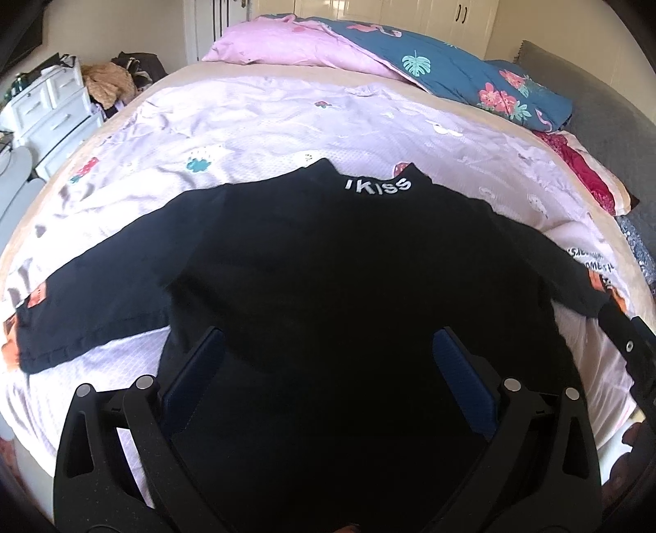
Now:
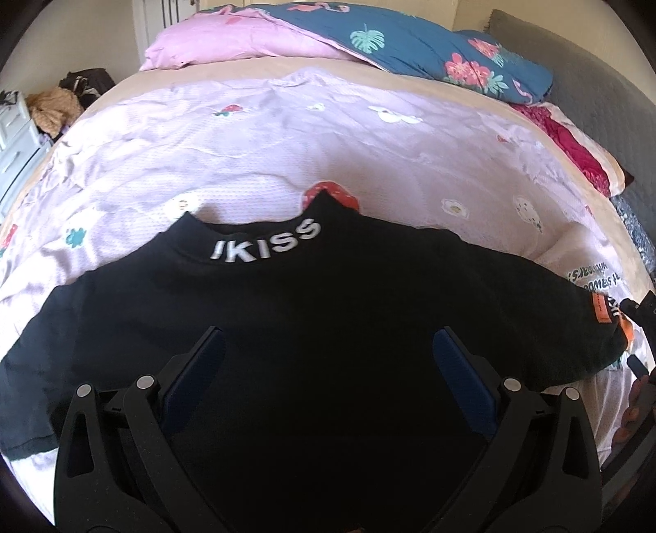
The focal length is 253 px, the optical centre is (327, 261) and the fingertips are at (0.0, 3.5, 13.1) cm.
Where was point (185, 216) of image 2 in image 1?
[322, 161]
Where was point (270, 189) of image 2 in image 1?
[371, 160]
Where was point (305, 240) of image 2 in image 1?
[402, 190]
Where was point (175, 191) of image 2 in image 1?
[297, 148]
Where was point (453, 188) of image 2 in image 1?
[486, 181]
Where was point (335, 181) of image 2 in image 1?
[413, 162]
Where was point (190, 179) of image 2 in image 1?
[308, 144]
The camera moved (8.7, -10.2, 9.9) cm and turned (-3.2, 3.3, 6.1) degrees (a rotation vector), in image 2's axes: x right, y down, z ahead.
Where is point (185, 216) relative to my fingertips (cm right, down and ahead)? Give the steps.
In image 1: (322, 161)
Lens distortion: too large to triangulate
Depth ~ 19.5 cm
Right of the camera ~ -12.5 cm
Down from the camera ~ -3.9 cm
From the fingertips = (right, down, depth) - fingertips = (-12.5, -3.9, 19.5) - (0.0, 3.5, 13.1) = (-12.5, -7.4, 6.4) cm
Is that point where the fingertips would close? no
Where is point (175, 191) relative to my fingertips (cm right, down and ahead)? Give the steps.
In image 1: (297, 148)
Lens distortion: too large to triangulate
Depth ~ 23.7 cm
Right of the camera ~ -17.0 cm
Down from the camera ~ -7.8 cm
From the fingertips = (right, down, depth) - fingertips = (-17.0, -7.8, 23.7) - (0.0, 3.5, 13.1) = (-17.0, -11.3, 10.6) cm
Is that point where the fingertips would close? no
